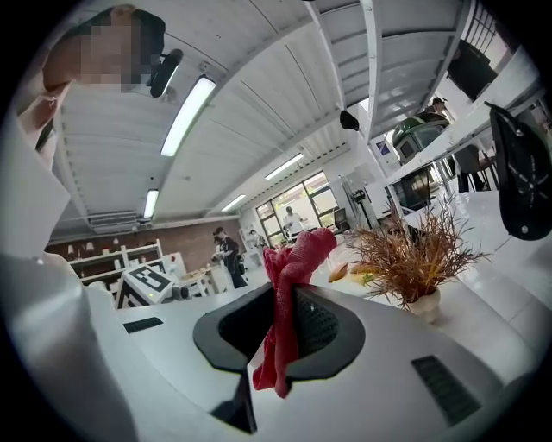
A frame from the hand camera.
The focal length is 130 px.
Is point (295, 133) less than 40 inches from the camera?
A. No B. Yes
A

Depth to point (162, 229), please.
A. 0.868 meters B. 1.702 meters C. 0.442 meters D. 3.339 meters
D

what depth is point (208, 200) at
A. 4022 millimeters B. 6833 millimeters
A

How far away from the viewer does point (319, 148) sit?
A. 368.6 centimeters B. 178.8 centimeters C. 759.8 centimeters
A

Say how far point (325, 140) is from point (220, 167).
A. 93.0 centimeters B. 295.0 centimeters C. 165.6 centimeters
B

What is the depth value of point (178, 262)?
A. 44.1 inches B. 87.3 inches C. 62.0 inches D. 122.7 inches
D

